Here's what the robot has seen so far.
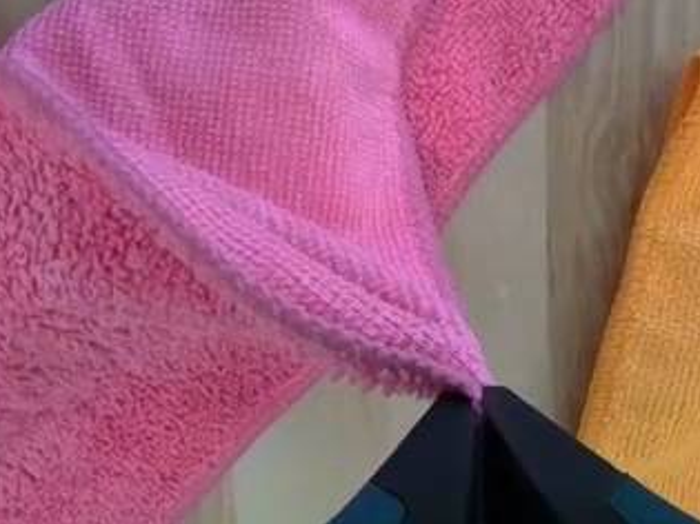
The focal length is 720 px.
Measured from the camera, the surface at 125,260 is 151 millimeters away.
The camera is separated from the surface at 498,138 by 182 millimeters.
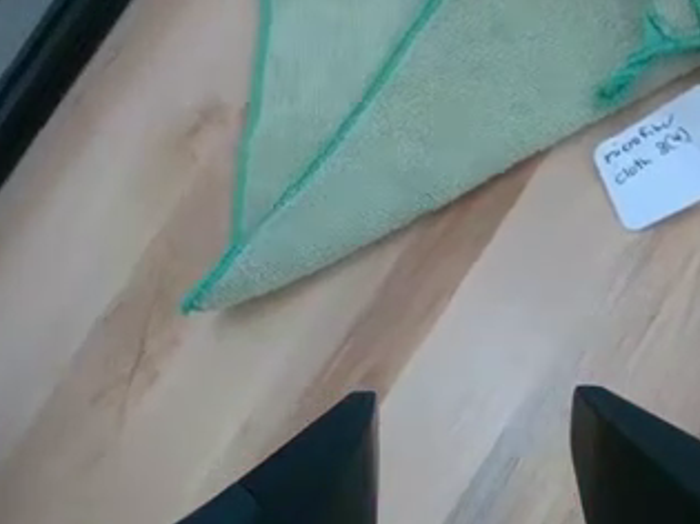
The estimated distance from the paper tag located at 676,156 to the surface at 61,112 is 286 millimeters.
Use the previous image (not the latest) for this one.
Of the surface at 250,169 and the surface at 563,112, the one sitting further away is the surface at 563,112.
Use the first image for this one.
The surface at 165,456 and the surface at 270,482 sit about 36 millimeters from each other.
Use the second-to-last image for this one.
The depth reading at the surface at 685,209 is 176 millimeters.
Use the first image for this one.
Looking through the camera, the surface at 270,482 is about 199 millimeters away.
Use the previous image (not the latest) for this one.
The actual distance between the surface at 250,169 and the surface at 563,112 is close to 84 millimeters.
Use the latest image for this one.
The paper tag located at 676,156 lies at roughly 254 millimeters from the camera.
